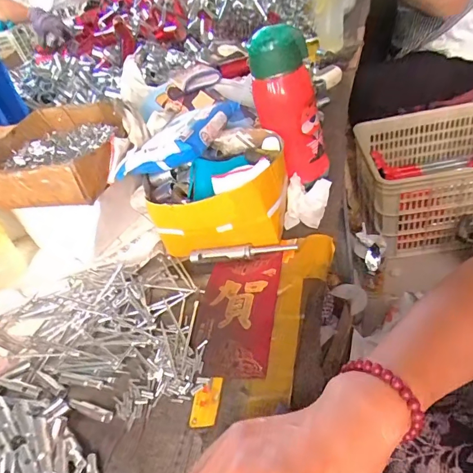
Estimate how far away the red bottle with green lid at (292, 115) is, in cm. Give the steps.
Opposite edges: (275, 24), (307, 187)
Actual size ≈ 21.6 cm
Size in the image = √((307 − 275)² + (187 − 24)²) = 166 px
Focal length ≈ 400 px
Depth = focal length × actual size / size in the image = 400 × 21.6 / 166 = 52.0 cm
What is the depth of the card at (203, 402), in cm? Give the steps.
Opposite edges: (211, 378), (201, 428)
Actual size ≈ 4.6 cm
Size in the image = √((211 − 201)² + (428 − 378)²) = 51 px
Depth = focal length × actual size / size in the image = 400 × 4.6 / 51 = 36.1 cm
